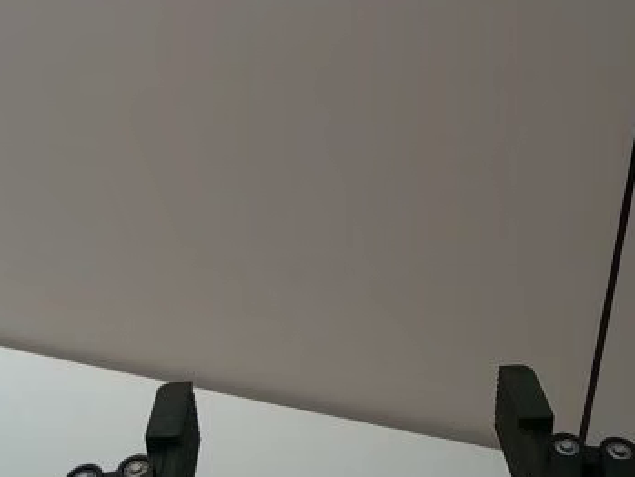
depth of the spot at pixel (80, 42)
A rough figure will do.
44 centimetres.
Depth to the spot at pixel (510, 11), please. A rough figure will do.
35 centimetres.
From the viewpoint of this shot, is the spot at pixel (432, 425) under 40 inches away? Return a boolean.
True
